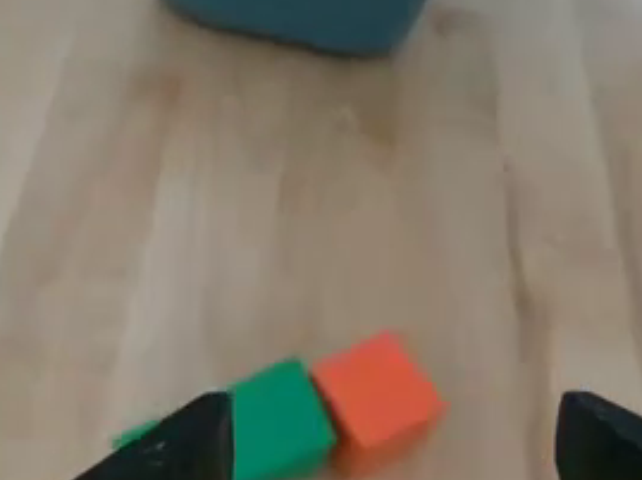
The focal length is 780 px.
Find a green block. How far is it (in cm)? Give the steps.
Location: (273, 423)
Edges: (257, 374), (290, 479)
Apparent size = √((290 − 257)² + (479 − 374)²) = 110 px
Actual size ≈ 3.2 cm
Depth = focal length × actual size / apparent size = 780 × 3.2 / 110 = 22.7 cm
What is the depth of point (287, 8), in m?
0.332
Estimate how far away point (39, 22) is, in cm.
33.1
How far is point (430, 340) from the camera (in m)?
0.277
